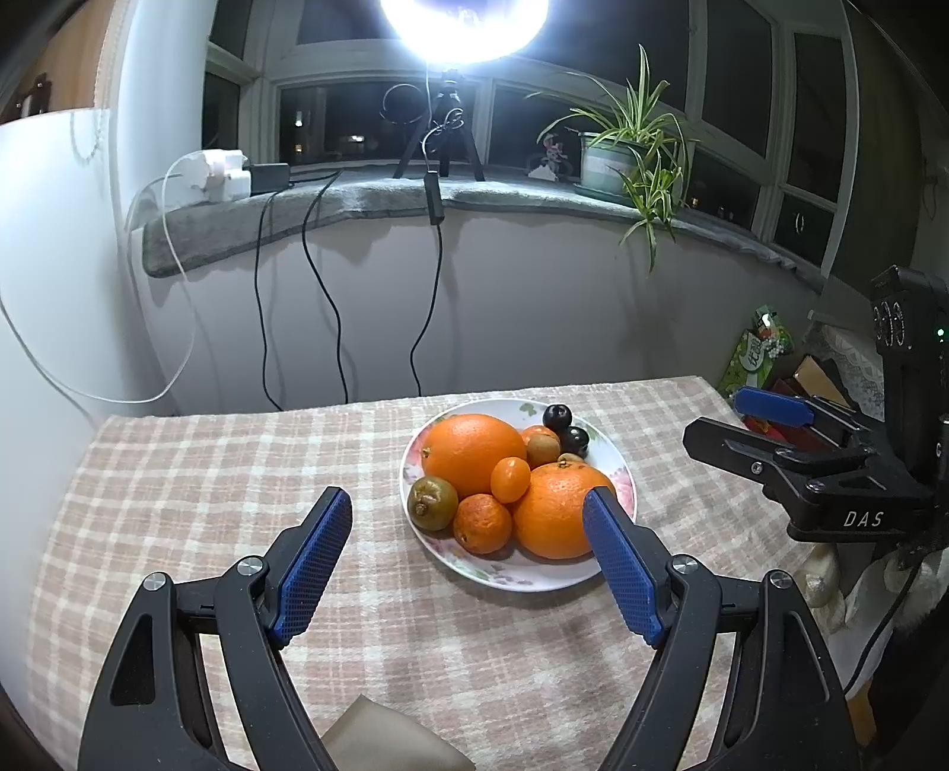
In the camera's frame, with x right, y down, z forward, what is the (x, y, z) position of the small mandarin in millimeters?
(9, 77, 207)
